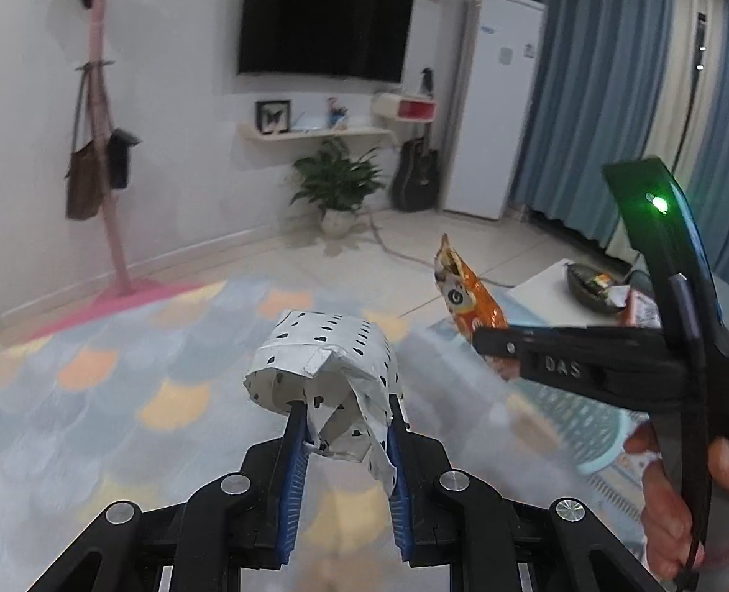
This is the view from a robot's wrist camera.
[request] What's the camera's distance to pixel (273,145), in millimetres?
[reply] 1795 millimetres.
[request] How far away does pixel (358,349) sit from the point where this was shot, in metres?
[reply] 0.122 metres.
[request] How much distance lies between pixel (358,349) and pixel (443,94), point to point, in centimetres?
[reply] 283.0 centimetres.
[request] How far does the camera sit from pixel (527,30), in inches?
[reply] 75.1 inches.
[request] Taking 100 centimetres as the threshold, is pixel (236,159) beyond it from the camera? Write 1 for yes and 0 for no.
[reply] 1
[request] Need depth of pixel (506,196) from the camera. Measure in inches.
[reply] 101.9 inches.
